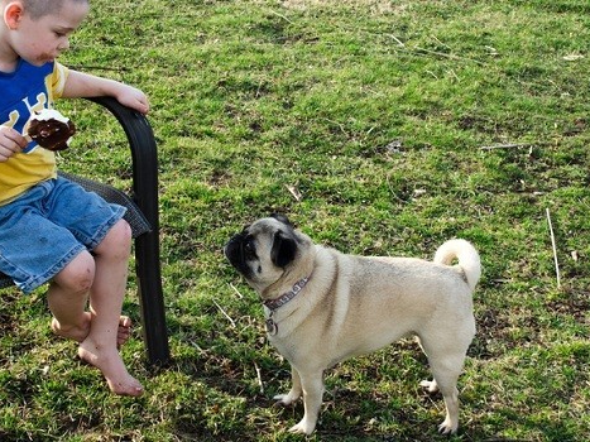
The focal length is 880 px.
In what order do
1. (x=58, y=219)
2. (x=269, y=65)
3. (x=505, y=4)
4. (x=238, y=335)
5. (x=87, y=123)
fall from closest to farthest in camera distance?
(x=58, y=219), (x=238, y=335), (x=87, y=123), (x=269, y=65), (x=505, y=4)

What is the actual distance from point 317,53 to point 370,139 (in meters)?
1.42

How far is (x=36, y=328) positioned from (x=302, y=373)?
4.25 feet

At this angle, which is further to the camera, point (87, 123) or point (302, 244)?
point (87, 123)

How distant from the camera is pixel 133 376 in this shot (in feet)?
11.8

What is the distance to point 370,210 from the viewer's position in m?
4.99

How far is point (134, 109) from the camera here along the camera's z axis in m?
3.48

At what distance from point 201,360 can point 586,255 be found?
2.19 m

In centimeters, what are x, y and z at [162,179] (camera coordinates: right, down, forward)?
(-78, -24, 516)

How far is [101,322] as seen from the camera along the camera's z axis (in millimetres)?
3355

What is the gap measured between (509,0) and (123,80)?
152 inches

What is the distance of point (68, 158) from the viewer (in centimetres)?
528

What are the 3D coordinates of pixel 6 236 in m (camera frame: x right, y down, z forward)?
(-1.00, 0.05, 3.04)

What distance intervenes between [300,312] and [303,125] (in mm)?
2657

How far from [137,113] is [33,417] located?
1267 mm

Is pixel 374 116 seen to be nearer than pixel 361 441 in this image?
No

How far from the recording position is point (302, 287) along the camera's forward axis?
3.40 metres

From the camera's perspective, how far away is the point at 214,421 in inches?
138

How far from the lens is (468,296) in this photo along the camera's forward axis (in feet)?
11.3

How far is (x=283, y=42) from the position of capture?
7.11 meters

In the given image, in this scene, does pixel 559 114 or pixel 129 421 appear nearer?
pixel 129 421

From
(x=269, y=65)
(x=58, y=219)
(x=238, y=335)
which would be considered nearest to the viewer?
(x=58, y=219)

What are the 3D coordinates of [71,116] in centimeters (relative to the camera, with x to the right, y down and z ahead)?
(-145, -68, 570)
